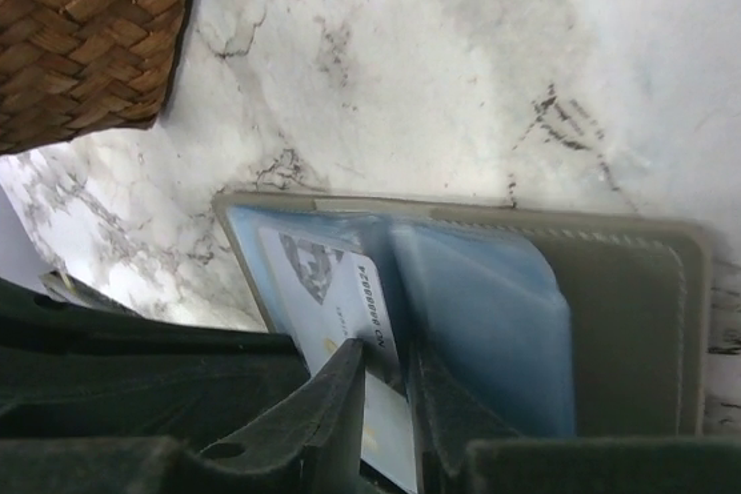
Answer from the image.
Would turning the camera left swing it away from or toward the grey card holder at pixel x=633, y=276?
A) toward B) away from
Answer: B
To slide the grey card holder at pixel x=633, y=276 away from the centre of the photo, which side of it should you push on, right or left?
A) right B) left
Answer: B
